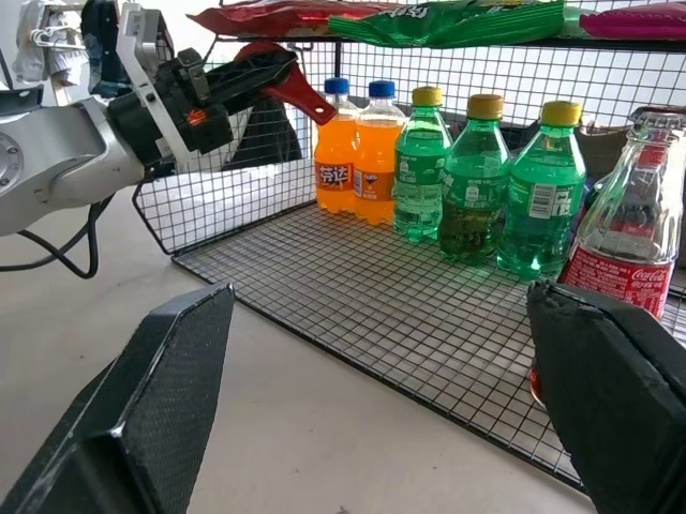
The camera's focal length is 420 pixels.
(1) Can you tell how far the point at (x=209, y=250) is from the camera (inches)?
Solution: 17.5
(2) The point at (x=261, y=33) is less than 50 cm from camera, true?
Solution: yes
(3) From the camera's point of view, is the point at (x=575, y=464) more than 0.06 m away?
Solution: yes
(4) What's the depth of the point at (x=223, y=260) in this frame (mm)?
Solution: 426
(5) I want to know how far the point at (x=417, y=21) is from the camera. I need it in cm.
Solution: 25.0
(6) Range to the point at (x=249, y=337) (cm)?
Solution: 32.1
